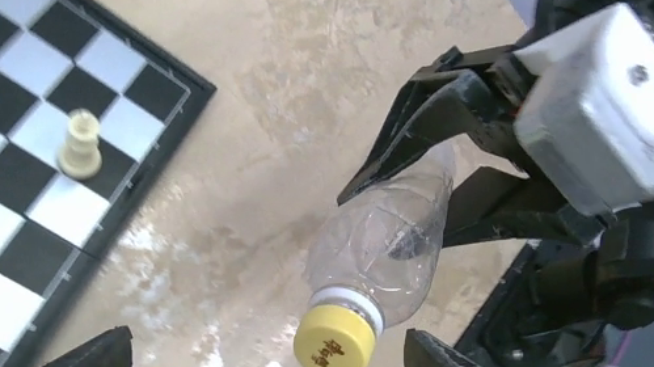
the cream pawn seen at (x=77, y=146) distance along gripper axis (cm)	15.8
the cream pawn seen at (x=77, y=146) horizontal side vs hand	left
